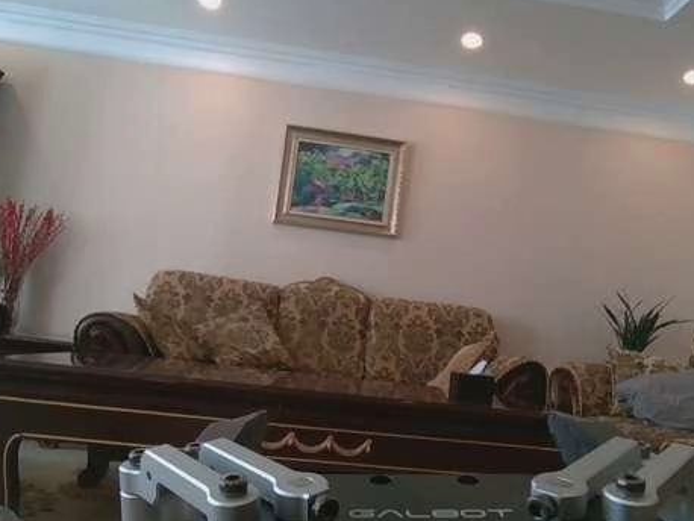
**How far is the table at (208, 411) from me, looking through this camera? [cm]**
163.2 centimeters

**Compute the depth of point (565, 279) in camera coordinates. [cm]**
381.1 centimeters

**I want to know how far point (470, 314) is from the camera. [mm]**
3479 millimeters

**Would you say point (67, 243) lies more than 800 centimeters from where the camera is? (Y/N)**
N

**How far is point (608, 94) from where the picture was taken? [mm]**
3958 millimeters

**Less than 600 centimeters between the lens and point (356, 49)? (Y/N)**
Y

